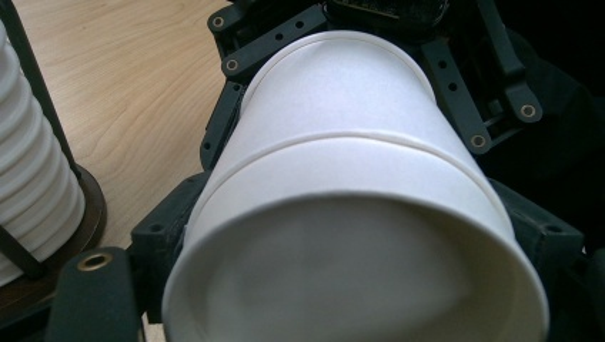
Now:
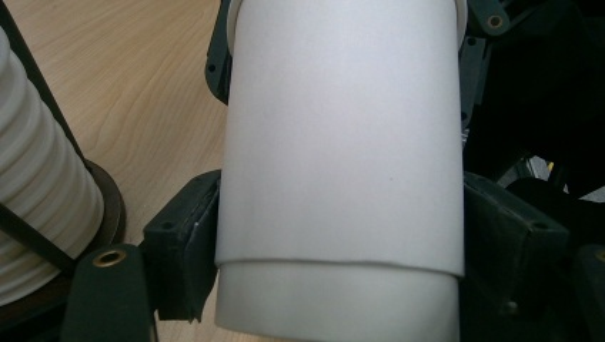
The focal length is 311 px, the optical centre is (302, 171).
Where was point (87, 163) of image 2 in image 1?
[77, 167]
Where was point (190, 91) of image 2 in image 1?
[194, 112]
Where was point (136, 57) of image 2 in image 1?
[148, 76]
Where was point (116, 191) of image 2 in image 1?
[100, 198]
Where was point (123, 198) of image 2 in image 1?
[107, 207]
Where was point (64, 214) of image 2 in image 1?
[36, 212]
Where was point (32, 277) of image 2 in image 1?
out of view
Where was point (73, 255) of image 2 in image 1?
[40, 257]
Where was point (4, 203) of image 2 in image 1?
out of view
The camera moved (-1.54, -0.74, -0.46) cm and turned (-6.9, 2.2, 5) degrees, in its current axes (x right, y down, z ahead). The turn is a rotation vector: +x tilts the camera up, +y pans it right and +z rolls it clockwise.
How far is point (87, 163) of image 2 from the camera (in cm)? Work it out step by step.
Same point in image 1: (77, 167)
Lens distortion: small
Without the rotation = (77, 167) rotated by (6.9, -2.2, -5) degrees = (56, 150)
Parallax in x = 56 - 87 = -31 px
Pixels from centre = 56 - 302 = -246 px
Depth = (focal length × move right - pixels from centre × move ahead) / parallax = (311 × (-1.54) - (-246) × (-0.46)) / (-31) = (-478.94 - 113.16) / (-31) = -592.1 / (-31) = 19.1 cm
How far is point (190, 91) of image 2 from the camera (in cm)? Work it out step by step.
Same point in image 1: (194, 112)
Lens distortion: small
Without the rotation = (194, 112) rotated by (6.9, -2.2, -5) degrees = (170, 82)
Parallax in x = 170 - 190 = -20 px
Pixels from centre = 170 - 302 = -132 px
Depth = (focal length × move right - pixels from centre × move ahead) / parallax = (311 × (-1.54) - (-132) × (-0.46)) / (-20) = (-478.94 - 60.72) / (-20) = -539.66 / (-20) = 27.0 cm
